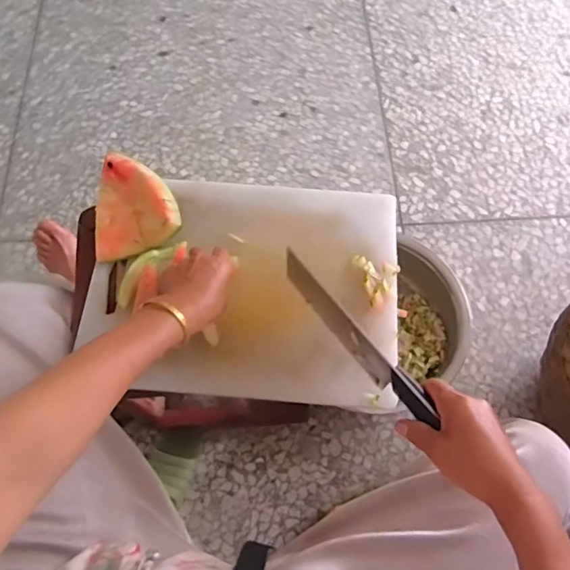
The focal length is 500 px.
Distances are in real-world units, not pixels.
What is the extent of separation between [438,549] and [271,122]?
1.04 m

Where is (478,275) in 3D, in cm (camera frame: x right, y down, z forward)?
(42.6, -2.2, 109.1)

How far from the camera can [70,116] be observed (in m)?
1.28

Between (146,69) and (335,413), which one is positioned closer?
(335,413)

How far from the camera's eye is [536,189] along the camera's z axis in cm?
117.7

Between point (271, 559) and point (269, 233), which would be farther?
point (269, 233)

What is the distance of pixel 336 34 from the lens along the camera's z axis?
54.46 inches

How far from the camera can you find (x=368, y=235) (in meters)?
0.65

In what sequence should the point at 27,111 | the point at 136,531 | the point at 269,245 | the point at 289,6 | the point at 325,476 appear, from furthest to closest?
the point at 289,6, the point at 27,111, the point at 325,476, the point at 269,245, the point at 136,531

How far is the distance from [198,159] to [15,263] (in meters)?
0.48

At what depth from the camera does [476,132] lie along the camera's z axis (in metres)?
1.24

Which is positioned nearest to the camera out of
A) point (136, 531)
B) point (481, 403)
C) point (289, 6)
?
point (481, 403)

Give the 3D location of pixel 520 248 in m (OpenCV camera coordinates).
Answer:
(0.528, -0.081, 1.112)

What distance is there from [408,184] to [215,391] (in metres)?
0.82

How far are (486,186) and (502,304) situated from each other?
0.31m

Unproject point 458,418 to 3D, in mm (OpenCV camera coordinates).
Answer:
(150, 116, 430)

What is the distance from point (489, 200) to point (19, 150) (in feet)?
3.81

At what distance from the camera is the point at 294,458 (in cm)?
94.3

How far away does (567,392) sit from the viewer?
0.73 meters

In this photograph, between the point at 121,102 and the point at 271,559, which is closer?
the point at 271,559

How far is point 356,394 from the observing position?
0.57m

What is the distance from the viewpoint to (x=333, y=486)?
924 mm

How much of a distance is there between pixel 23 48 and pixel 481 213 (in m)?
1.30
